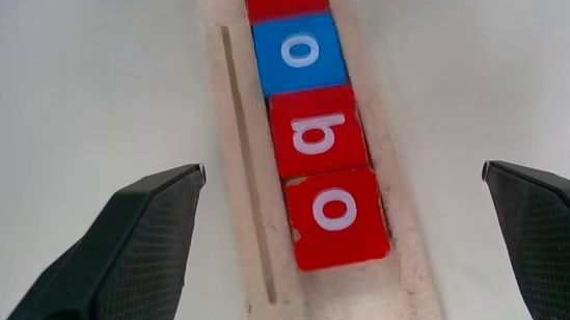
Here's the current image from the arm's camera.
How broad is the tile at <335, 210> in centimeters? Approximately 2.9 cm
